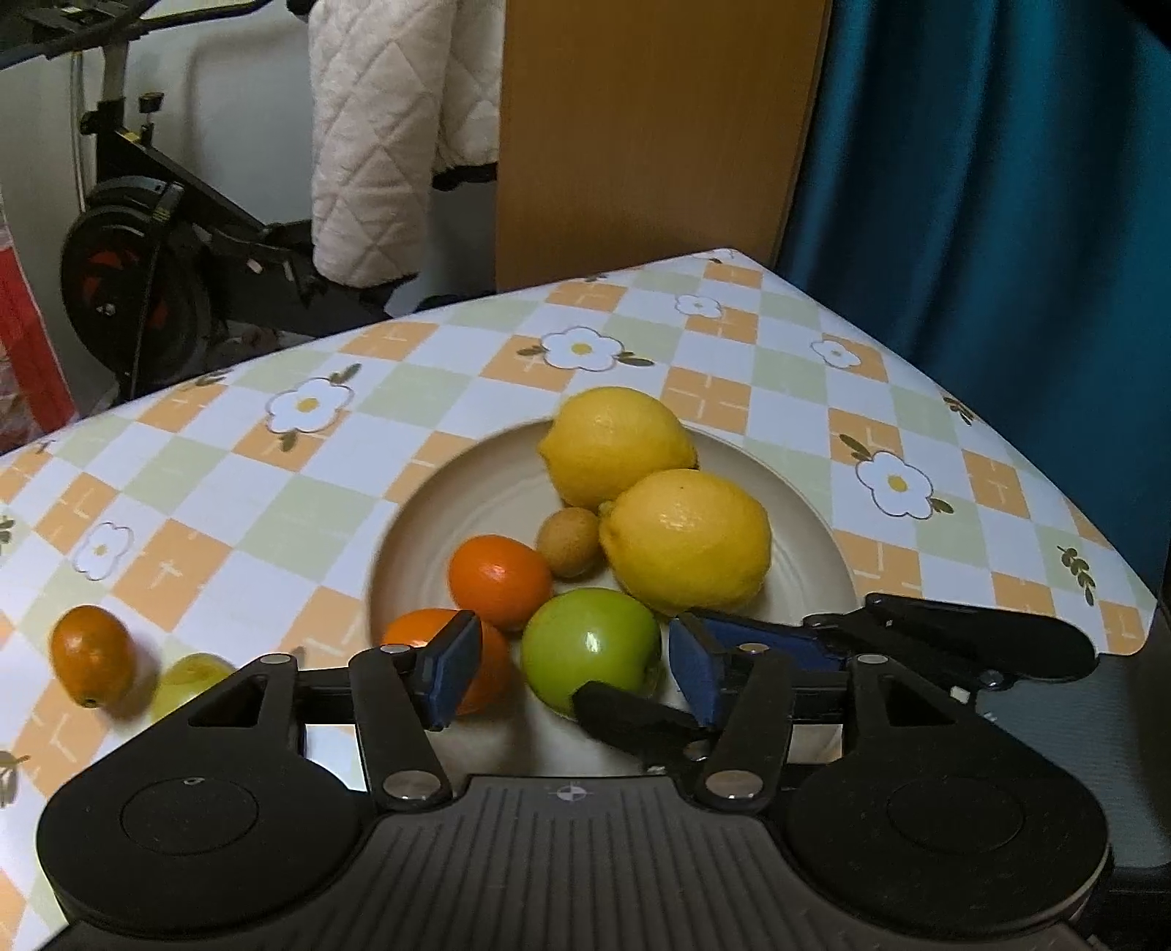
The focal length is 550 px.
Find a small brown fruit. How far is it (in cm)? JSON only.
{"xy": [567, 540], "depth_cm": 21.2}
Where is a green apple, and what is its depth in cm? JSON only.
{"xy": [587, 635], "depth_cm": 15.9}
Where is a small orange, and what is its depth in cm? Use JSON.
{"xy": [498, 576], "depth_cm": 18.8}
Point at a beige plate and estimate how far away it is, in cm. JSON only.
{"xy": [494, 490], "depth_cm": 24.7}
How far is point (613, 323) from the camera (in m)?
0.384
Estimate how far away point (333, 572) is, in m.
0.225
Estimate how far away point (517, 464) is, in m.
0.253
